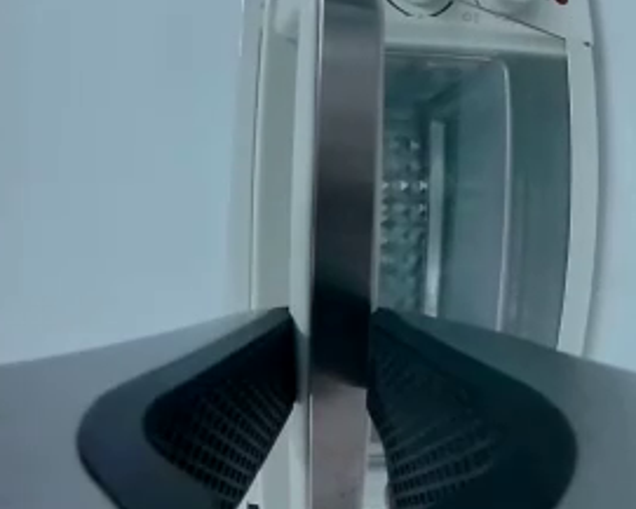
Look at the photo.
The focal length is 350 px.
(1) Is the brushed-metal handle bar at (336, 226) more in the foreground than the spot at pixel (254, 226)?
Solution: Yes
(2) What's the camera's distance to the spot at pixel (97, 334)?
Solution: ~81.2 cm
(3) Distance from camera to the spot at pixel (90, 113): does it exceed 130 cm?
Solution: No
(4) does the spot at pixel (569, 195) exceed 10 cm in distance from the camera
Solution: Yes
(5) What's the camera's distance to the spot at pixel (282, 155)?
Solution: ~21.8 cm
(6) Depth of the spot at pixel (315, 301) from the viewer?
Solution: ~10.9 cm
